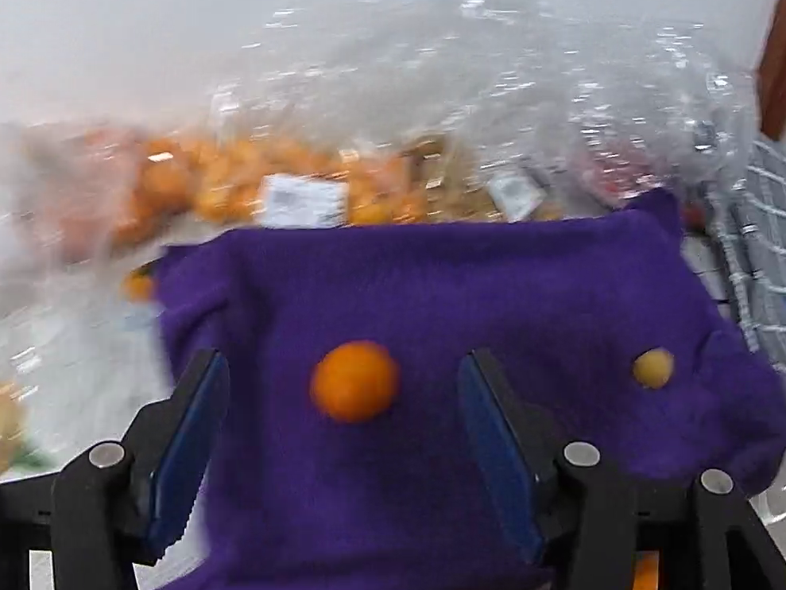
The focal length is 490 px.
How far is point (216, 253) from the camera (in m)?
0.274
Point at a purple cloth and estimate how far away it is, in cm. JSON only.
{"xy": [431, 320], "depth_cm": 29.4}
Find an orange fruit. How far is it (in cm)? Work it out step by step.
Pixel: (356, 383)
Edges: (318, 407), (391, 358)
Size in the image = sqrt((391 - 318)**2 + (407 - 358)**2) = 88 px
True size ~ 4.4 cm
Distance from the camera = focal length * true size / size in the image = 490 * 4.4 / 88 = 24.5 cm
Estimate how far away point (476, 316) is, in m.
0.298
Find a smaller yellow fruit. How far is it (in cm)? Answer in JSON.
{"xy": [654, 367], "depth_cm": 25.1}
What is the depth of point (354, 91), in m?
0.359
